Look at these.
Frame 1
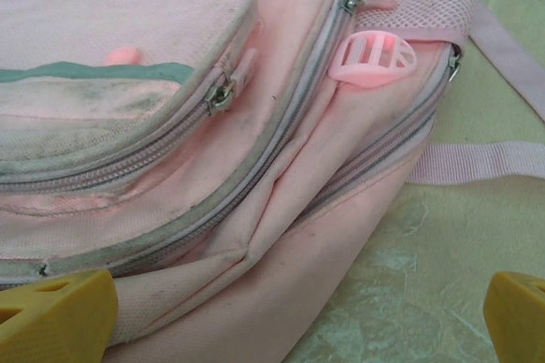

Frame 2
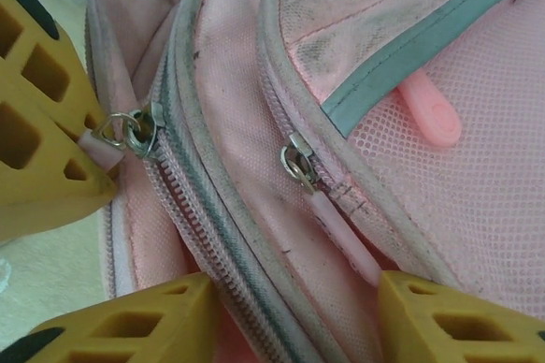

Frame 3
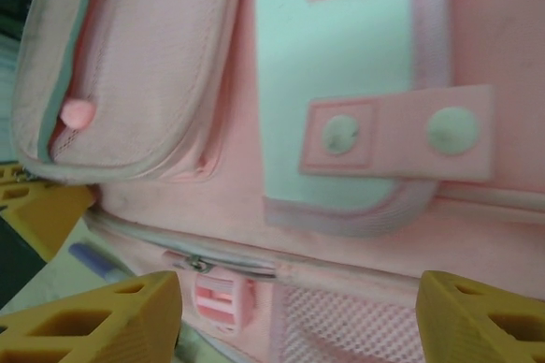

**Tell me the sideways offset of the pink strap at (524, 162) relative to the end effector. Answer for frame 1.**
4 inches to the right, approximately.

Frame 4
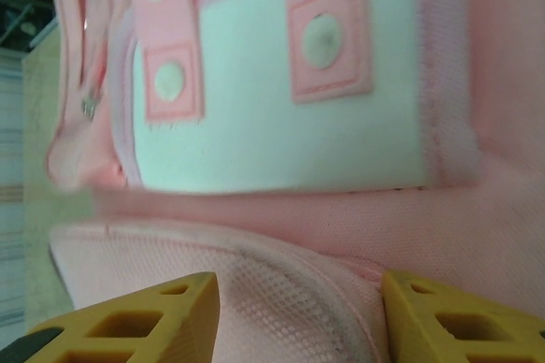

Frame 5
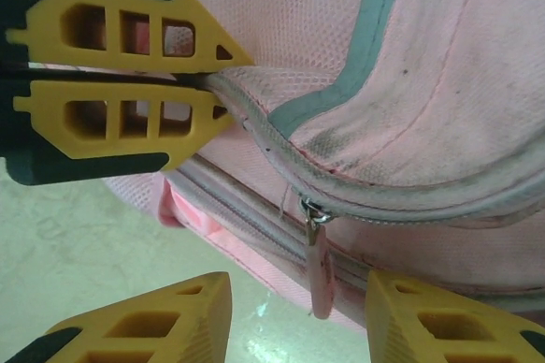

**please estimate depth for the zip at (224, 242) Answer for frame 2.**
Depth: 3 inches.

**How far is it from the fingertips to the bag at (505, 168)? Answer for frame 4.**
The fingertips are 2 inches from the bag at (505, 168).

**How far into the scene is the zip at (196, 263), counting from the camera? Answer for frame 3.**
Around 7 inches.

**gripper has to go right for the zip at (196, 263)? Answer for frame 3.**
No

